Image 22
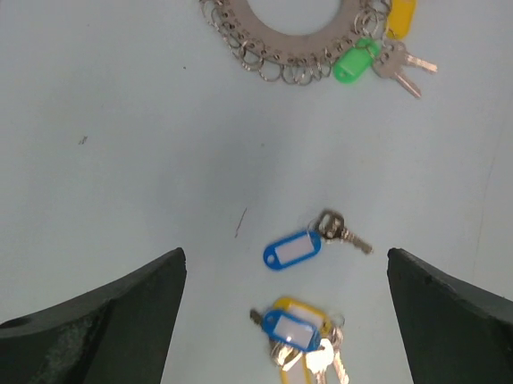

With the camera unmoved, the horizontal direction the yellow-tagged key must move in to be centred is left.
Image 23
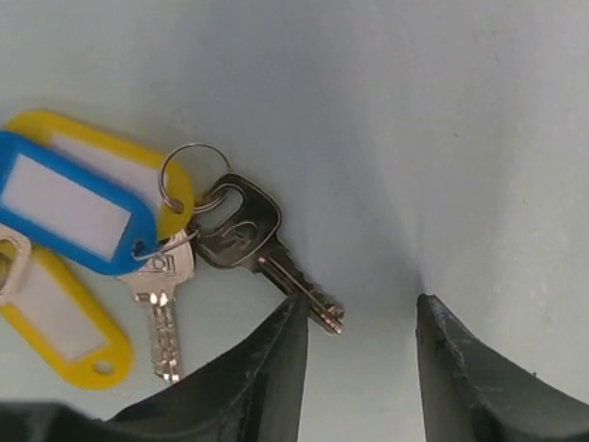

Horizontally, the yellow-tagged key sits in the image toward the left.
